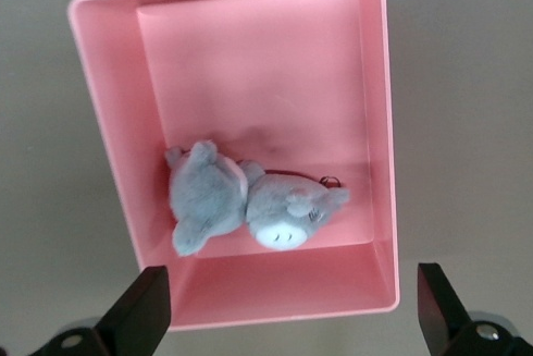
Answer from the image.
To center the pink bin at (253, 51) on the tool axis, the gripper moves 5.4 centimeters left and 9.6 centimeters up.
Ignoring sideways offset, the white snout at (282, 235) is ahead of the fingertips along the gripper's axis by 23.6 centimeters.
The remaining forward travel before the fingers are even with the pink bin at (253, 51) is 27.4 centimeters.
The sideways correction needed to align the end effector with the white snout at (282, 235) is 2.5 centimeters left.
